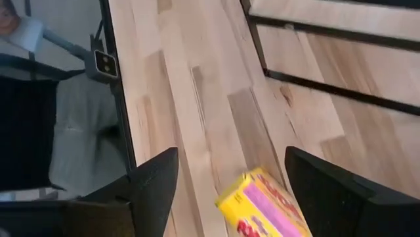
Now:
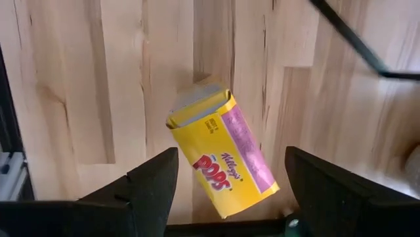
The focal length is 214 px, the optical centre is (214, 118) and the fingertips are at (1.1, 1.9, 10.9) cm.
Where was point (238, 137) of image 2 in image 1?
[258, 202]
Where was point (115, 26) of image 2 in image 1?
[192, 153]
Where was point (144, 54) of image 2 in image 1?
[212, 165]
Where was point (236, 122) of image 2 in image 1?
[254, 192]
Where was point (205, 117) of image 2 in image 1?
[233, 194]
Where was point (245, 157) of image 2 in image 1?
[269, 216]
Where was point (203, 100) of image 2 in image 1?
[232, 183]
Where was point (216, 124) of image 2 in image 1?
[240, 196]
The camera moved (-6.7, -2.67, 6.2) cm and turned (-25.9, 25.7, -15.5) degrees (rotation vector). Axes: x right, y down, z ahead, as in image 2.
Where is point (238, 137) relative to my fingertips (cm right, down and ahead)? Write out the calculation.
Match in image 1: (258, 202)
Lens distortion: small
With the camera's turn undone = (258, 202) rotated by (25.9, -25.7, 15.5) degrees = (150, 97)
Parallax in x = 150 - 238 = -88 px
Pixels from centre = 150 - 214 = -64 px
Depth = (focal length * move right - pixels from centre * move ahead) / parallax = (214 * (-6.7) - (-64) * 6.2) / (-88) = (-1433.8 - (-396.8)) / (-88) = -1037 / (-88) = 11.8 cm
Right of the camera = (x - centre x) * depth / focal length = (238 - 214) * 11.8 / 214 = 1.3 cm
Down from the camera = (y - centre y) * depth / focal length = (137 - 118) * 11.8 / 214 = 1.0 cm
Offset = (right, down, depth) - fingertips = (1.3, 1.0, 11.8) - (1.1, 1.9, 10.9) = (0.2, -0.9, 0.9) cm
Between the fingers? maybe
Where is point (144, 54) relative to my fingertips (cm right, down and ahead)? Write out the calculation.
Match in image 1: (212, 165)
Lens distortion: small
With the camera's turn undone = (212, 165) rotated by (25.9, -25.7, 15.5) degrees = (107, 48)
Parallax in x = 107 - 144 = -37 px
Pixels from centre = 107 - 214 = -107 px
Depth = (focal length * move right - pixels from centre * move ahead) / parallax = (214 * (-6.7) - (-107) * 6.2) / (-37) = (-1433.8 - (-663.4)) / (-37) = -770.4 / (-37) = 20.8 cm
Right of the camera = (x - centre x) * depth / focal length = (144 - 214) * 20.8 / 214 = -6.8 cm
Down from the camera = (y - centre y) * depth / focal length = (54 - 118) * 20.8 / 214 = -6.2 cm
Offset = (right, down, depth) - fingertips = (-6.8, -6.2, 20.8) - (1.1, 1.9, 10.9) = (-7.9, -8.1, 9.9) cm
Between the fingers? no
